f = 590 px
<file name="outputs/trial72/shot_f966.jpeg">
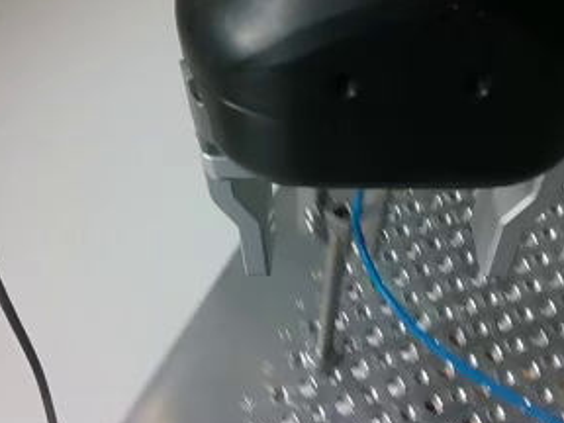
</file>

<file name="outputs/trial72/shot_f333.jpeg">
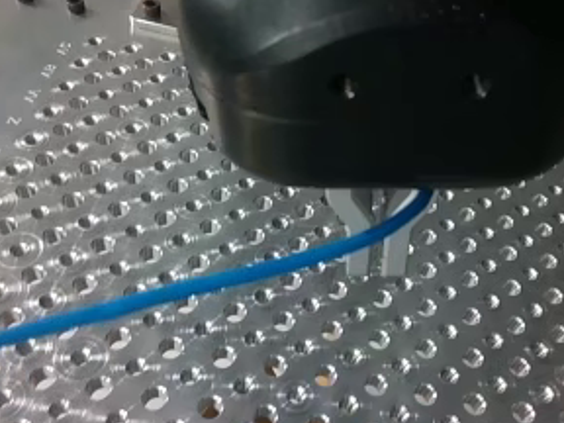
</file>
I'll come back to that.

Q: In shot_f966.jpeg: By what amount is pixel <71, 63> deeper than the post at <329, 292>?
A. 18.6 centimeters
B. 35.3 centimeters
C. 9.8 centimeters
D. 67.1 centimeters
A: A
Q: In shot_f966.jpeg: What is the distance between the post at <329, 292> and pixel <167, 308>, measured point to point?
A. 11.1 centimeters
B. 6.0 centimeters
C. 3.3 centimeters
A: A
